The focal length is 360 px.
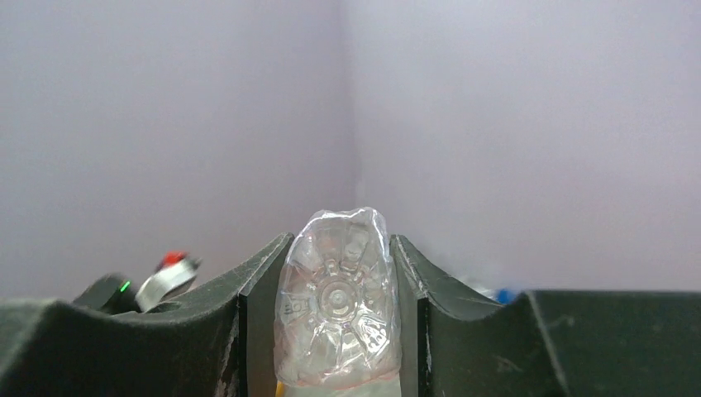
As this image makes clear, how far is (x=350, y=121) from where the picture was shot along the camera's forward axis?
1026 mm

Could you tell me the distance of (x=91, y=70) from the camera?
582 mm

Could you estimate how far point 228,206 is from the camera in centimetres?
84.1

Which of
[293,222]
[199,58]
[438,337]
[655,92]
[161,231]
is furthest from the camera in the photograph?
[293,222]

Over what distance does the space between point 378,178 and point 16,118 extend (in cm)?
78.5

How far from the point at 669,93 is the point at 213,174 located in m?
0.816

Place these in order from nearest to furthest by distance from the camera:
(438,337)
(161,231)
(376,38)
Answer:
(438,337) < (161,231) < (376,38)

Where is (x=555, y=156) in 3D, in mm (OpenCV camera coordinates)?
(364, -74, 655)

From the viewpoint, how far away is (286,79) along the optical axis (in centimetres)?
83.4

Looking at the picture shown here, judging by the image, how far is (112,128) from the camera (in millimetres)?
626

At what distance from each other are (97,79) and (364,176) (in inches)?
27.84

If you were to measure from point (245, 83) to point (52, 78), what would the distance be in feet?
1.059

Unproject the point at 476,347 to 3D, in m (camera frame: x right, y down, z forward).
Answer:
(0.017, 0.021, 0.050)

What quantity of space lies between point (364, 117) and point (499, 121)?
0.399m

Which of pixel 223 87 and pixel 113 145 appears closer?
pixel 113 145

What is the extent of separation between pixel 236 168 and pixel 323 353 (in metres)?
0.750

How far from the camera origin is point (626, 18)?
1.674 ft

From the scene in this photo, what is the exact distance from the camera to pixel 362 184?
113.7 centimetres

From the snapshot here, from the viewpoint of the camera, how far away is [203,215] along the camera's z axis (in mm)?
804

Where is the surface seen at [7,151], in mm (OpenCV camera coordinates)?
(-536, -69, 544)

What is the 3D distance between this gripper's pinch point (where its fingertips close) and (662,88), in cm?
59.5

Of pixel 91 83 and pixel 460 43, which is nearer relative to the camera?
pixel 91 83

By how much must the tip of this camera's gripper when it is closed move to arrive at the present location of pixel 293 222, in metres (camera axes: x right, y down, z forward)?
(-0.173, 0.054, 0.852)

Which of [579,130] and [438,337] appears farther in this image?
[579,130]

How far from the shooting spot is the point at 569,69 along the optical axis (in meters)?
0.586

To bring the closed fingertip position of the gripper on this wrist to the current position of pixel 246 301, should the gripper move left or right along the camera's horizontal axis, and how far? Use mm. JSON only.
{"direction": "left", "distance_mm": 20}

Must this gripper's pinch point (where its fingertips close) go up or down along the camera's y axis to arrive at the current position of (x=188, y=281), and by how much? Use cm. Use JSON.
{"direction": "down", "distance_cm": 7.2}
